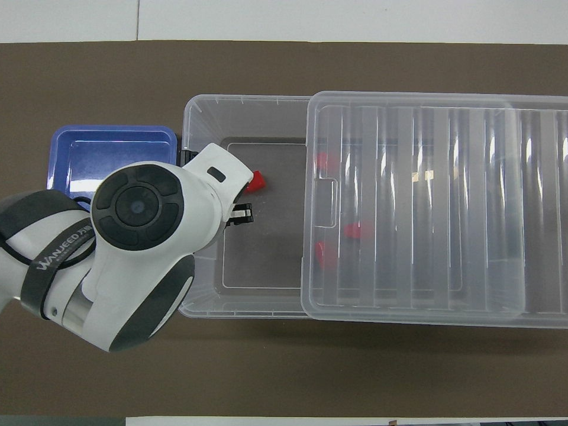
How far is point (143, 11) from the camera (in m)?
0.91
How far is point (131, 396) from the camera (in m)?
0.81
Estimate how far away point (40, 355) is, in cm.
81.8
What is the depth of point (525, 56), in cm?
89.1
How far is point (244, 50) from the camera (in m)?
0.89
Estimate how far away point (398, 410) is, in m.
0.81
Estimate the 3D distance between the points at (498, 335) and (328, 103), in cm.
57.9
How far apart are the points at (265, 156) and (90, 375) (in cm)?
56.8
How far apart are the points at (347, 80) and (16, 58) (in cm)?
73.9
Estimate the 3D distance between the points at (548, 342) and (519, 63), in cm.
59.7
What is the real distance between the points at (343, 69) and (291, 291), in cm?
49.4
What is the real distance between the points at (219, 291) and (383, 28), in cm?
68.0
